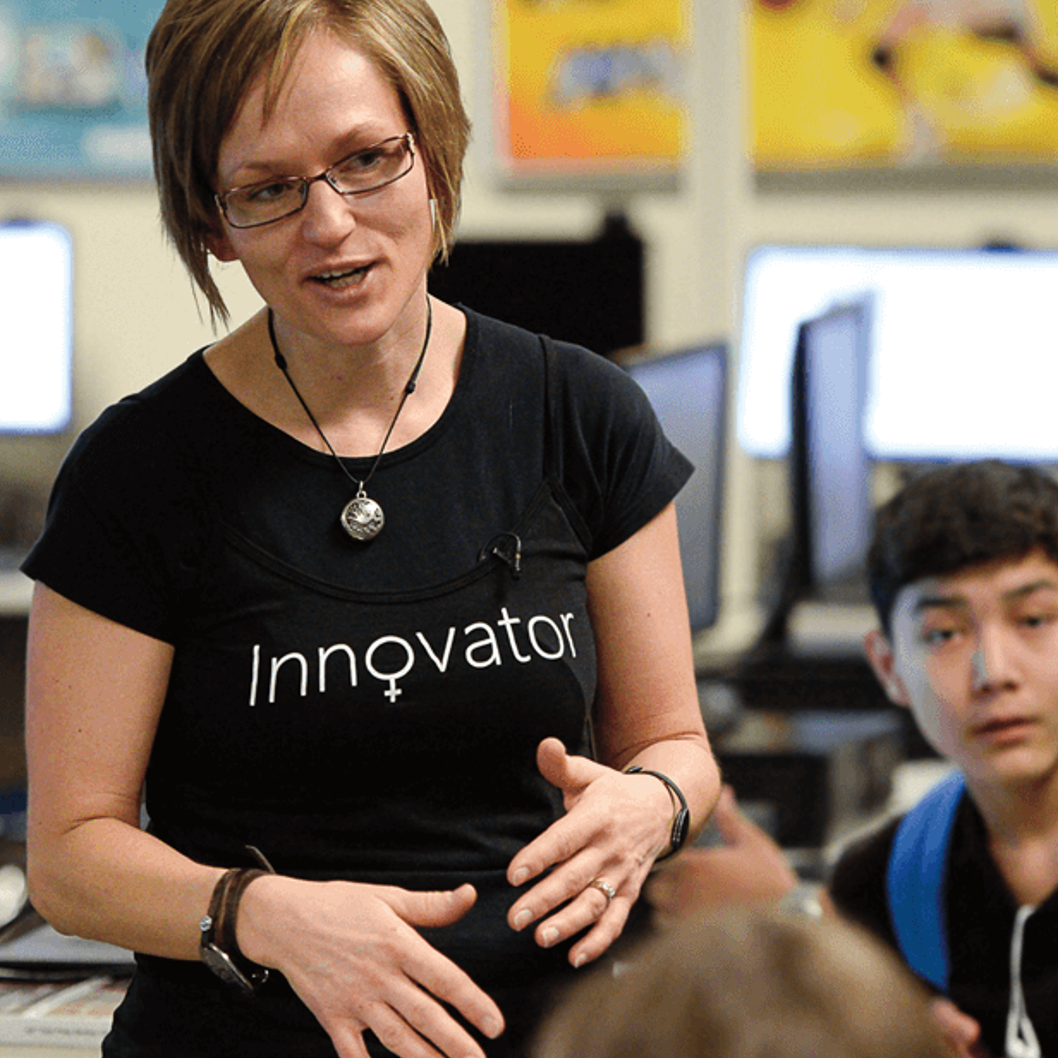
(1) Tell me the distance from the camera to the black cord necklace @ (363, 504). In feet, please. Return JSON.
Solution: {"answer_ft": 8.4}
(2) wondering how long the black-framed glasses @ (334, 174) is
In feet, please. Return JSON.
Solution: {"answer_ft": 0.5}
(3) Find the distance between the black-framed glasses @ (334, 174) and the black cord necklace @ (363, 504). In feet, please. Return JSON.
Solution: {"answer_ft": 0.8}
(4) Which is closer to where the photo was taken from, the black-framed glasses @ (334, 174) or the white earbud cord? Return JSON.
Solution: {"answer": "black-framed glasses"}
